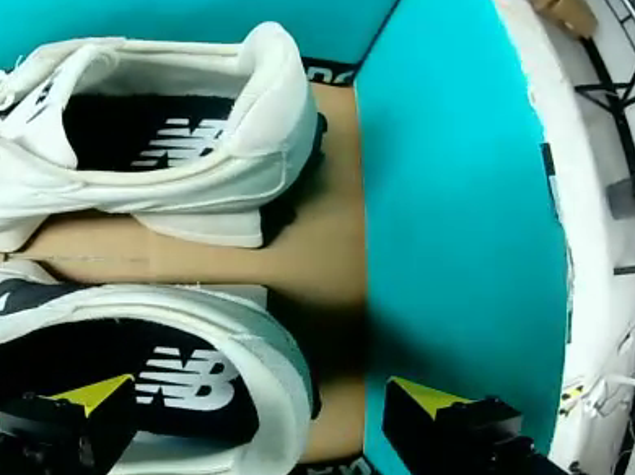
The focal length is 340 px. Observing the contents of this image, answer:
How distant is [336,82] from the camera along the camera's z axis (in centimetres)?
23.5

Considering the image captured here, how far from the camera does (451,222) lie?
0.137 metres

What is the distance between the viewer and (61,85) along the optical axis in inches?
3.53

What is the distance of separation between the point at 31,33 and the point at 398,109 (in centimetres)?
22.9

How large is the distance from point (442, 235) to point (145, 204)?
0.418ft

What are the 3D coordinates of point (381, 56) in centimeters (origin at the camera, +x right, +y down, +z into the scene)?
(4.3, -11.1, 19.0)

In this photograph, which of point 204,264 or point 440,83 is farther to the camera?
point 204,264

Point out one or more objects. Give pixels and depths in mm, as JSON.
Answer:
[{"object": "box wall", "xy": [456, 204], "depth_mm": 134}]

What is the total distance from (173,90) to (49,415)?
0.538 feet

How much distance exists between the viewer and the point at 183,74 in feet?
0.479

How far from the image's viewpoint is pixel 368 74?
0.212m

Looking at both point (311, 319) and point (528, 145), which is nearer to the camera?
point (528, 145)

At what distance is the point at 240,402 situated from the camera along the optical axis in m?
0.142

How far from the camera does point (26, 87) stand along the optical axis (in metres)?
0.102

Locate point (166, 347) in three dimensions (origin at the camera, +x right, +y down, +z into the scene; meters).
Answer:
(-0.069, 0.051, 0.142)

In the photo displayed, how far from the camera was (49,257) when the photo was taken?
0.176 meters

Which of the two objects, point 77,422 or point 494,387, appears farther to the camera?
point 494,387

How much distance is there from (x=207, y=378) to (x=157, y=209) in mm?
81
